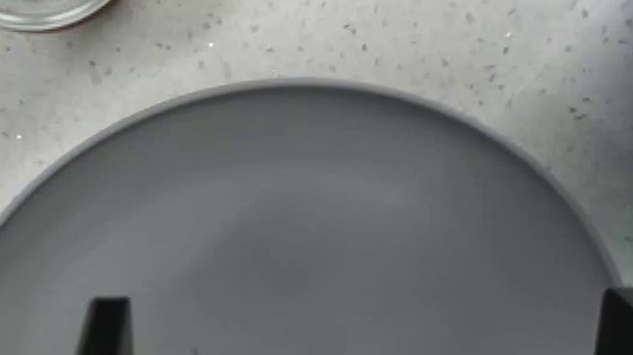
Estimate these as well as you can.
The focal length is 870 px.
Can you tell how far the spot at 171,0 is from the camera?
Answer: 28.6 cm
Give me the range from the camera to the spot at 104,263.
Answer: 30.2 cm
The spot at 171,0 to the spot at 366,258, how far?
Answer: 11.4 cm
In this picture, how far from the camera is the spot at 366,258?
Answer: 31.9 cm
